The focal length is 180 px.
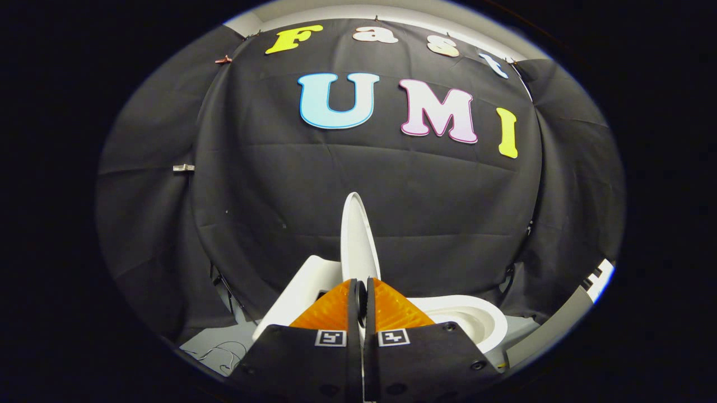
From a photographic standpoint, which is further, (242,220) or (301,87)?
(242,220)

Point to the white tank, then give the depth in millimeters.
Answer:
[305, 287], 367 millimeters

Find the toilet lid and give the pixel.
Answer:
(357, 240)

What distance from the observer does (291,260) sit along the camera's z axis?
0.76 meters

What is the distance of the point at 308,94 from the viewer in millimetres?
582

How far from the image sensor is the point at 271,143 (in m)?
0.61

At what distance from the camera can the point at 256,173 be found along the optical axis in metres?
0.64

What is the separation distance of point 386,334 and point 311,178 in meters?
0.67

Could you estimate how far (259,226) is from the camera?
2.312 feet

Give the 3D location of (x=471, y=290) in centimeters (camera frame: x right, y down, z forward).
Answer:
(67.6, 58.2, 89.5)

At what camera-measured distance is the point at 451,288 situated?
87.2 centimetres

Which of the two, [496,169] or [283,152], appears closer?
[283,152]

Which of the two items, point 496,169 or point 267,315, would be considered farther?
point 496,169

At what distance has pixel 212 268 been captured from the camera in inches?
26.65

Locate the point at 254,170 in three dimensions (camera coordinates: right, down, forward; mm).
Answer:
(-435, -178, 632)

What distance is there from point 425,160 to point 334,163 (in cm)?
36.7

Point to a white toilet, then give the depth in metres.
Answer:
(475, 322), 0.454 metres

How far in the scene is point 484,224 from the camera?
0.78m

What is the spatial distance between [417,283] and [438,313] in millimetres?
343

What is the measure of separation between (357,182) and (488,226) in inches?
27.72
